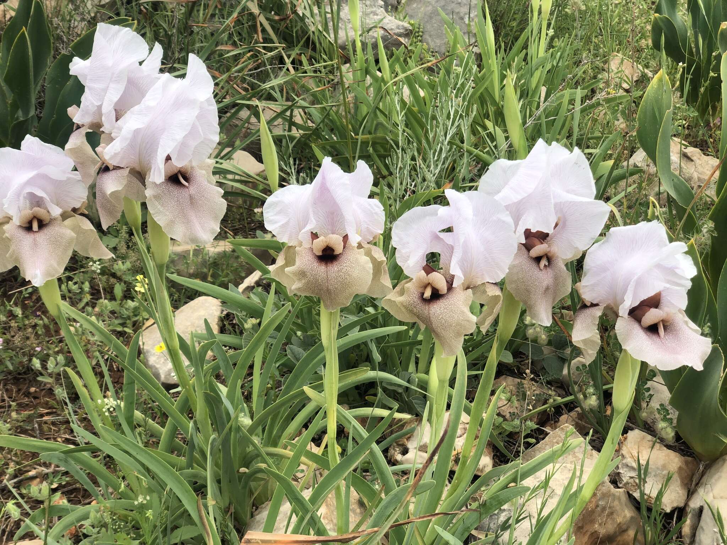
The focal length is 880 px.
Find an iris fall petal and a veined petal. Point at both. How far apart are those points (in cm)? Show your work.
Iris fall petal: pixel (666, 345), depth ≈ 64.5 cm
Veined petal: pixel (169, 126), depth ≈ 68.3 cm
Difference in the image plane ≈ 41.1 cm
Depth difference = 68.3 - 64.5 = 3.8 cm
Total distance = √(difference in the image plane² + depth difference²) = √(41.1² + 3.8²) = 41.3 cm
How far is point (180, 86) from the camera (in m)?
0.69
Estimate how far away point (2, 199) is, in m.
0.70
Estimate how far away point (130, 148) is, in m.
0.69
